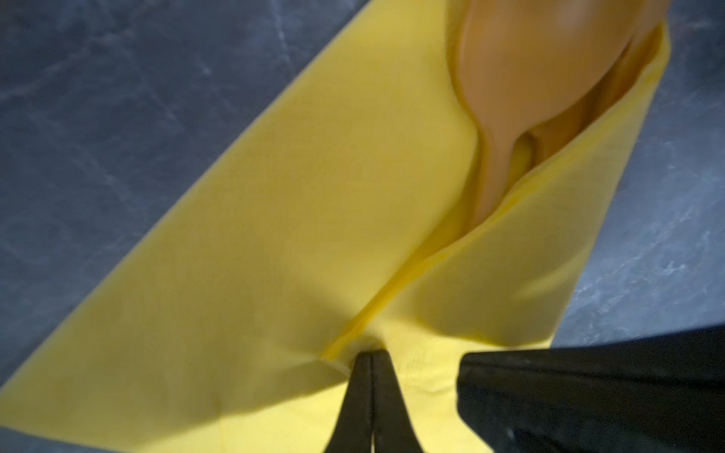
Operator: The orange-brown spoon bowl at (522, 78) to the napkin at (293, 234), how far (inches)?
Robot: 2.8
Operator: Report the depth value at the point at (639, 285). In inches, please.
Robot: 5.5
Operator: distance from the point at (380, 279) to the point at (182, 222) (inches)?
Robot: 2.2
